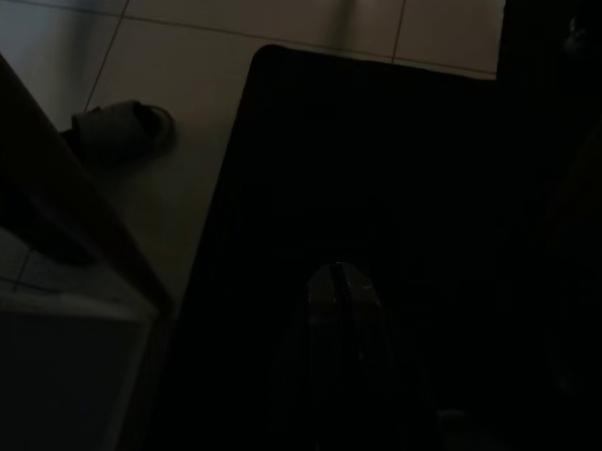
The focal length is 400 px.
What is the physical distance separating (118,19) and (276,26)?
0.38 metres

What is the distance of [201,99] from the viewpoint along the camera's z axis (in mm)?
870

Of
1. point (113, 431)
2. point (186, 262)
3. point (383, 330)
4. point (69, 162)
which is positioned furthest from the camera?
point (186, 262)

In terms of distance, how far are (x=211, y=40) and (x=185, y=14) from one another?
100 millimetres

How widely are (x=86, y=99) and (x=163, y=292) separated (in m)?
0.51

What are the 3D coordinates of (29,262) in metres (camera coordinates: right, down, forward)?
(-0.565, 0.077, 0.820)

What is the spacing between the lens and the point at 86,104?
0.89 metres

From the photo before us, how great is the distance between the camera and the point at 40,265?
2.683 feet

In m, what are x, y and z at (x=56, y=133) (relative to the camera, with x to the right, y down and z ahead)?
(-0.209, -0.078, 0.338)

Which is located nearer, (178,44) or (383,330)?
(383,330)

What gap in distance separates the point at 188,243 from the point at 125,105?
317 mm

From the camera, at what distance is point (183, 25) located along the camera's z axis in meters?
0.92

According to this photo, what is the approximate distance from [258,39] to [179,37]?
0.18 meters

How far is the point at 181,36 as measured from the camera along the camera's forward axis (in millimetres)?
913

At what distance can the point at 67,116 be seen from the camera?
0.88 metres

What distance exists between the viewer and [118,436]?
59.9cm

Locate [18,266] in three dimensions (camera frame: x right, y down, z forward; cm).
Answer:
(-58.8, 8.5, 82.0)

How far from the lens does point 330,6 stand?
91.1cm

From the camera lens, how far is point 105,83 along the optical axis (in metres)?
0.90

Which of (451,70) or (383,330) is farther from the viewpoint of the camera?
(451,70)

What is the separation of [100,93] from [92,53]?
0.11 m

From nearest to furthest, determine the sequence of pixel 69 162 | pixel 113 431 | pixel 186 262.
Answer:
pixel 69 162
pixel 113 431
pixel 186 262
